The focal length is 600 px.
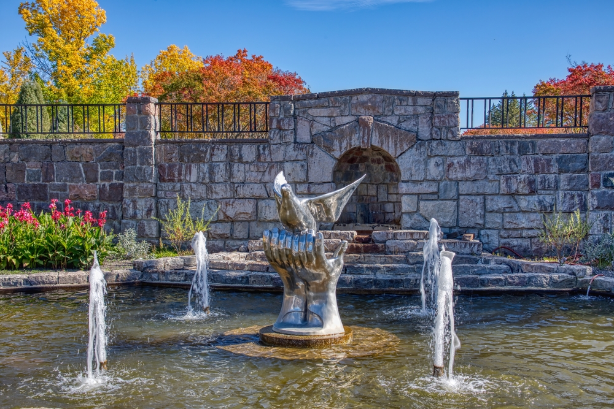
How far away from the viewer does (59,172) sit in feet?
38.4

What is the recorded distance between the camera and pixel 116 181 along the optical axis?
38.1 feet

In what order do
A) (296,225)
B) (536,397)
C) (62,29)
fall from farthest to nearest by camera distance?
(62,29) > (296,225) > (536,397)

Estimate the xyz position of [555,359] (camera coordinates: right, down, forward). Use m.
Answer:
(2.22, 1.38, 5.35)

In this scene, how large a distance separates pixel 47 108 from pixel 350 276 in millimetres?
11297

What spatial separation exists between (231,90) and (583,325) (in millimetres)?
10994

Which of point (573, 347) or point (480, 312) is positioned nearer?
point (573, 347)

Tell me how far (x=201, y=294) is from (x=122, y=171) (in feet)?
14.0

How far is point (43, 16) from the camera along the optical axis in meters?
21.2

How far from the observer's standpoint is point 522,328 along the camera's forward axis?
21.1 ft

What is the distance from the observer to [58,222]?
990 cm

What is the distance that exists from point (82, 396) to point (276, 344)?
5.78 ft

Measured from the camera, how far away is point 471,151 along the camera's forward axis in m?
10.6

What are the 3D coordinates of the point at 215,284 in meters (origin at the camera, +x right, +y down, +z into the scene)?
(-1.34, 1.17, 8.77)

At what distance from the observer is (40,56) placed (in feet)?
72.1

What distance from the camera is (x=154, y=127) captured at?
452 inches

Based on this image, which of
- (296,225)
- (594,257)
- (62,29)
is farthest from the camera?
(62,29)

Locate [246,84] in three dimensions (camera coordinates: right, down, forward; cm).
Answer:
(-157, -313, 1562)

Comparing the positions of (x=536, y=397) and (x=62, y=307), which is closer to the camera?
(x=536, y=397)

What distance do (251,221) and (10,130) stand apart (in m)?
6.19

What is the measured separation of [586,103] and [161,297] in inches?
472

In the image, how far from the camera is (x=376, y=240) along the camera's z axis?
989 cm

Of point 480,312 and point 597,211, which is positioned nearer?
point 480,312
